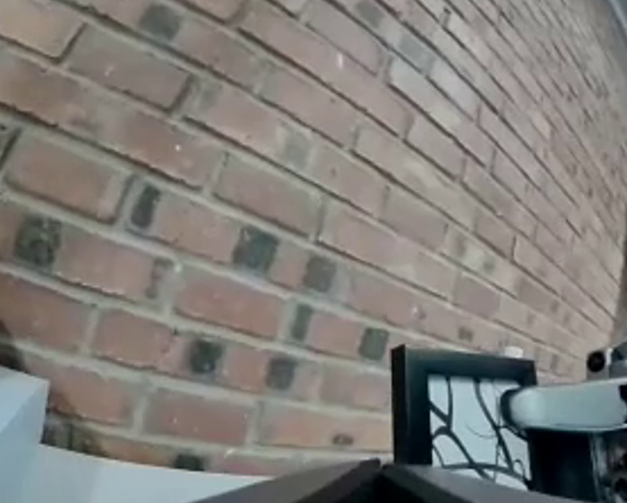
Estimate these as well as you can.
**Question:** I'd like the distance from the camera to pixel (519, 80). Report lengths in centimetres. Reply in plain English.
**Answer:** The distance from the camera to pixel (519, 80) is 58.4 centimetres.

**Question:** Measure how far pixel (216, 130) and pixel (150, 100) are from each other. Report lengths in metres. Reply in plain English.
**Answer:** Between pixel (216, 130) and pixel (150, 100), the distance is 0.070 metres.

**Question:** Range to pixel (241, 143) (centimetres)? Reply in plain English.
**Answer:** In this image, the depth of pixel (241, 143) is roughly 35.8 centimetres.

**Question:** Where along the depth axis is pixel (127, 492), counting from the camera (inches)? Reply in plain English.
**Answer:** Pixel (127, 492) has a depth from the camera of 9.3 inches.

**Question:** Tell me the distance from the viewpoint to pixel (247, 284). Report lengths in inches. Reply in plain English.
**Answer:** Seen from the camera, pixel (247, 284) lies at a depth of 14.1 inches.

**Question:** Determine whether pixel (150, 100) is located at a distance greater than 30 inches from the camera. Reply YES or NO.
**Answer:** NO

